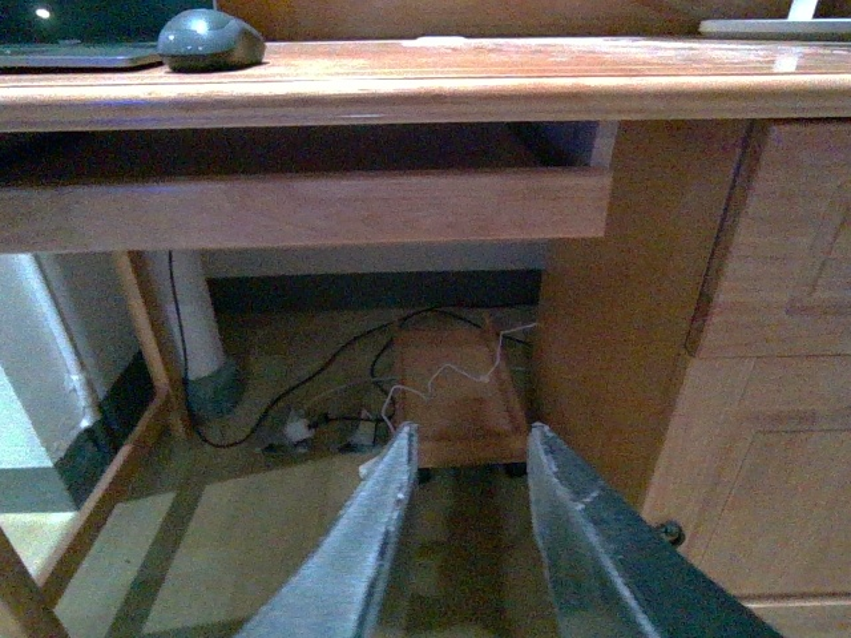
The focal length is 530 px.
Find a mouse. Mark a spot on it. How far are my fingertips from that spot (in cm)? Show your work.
Where the fingertips would meet: at (467, 444), depth ≈ 10.0 cm
Mouse: at (210, 37), depth ≈ 37.7 cm
Ahead = object depth - fingertip depth = 37.7 - 10.0 = 27.7 cm
Right of the fingertips ≈ -16.3 cm
Down from the fingertips ≈ -22.9 cm
Straight-line distance = sqrt(ahead^2 + right^2 + down^2) = sqrt(27.7^2 + (-16.3)^2 + (-22.9)^2) = 39.5 cm
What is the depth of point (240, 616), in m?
0.789
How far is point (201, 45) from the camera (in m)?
0.374
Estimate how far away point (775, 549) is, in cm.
61.2
